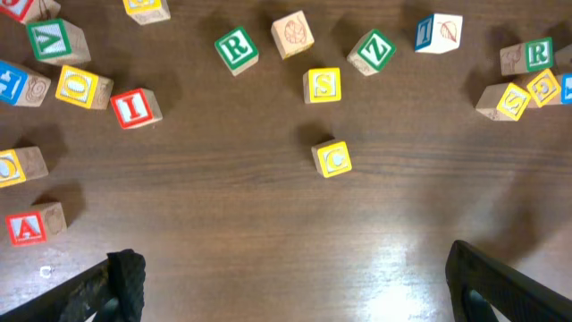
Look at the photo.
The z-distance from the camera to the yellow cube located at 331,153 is 28.7cm.
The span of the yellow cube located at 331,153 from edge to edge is 3.3cm.
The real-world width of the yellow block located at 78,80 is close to 3.1cm.
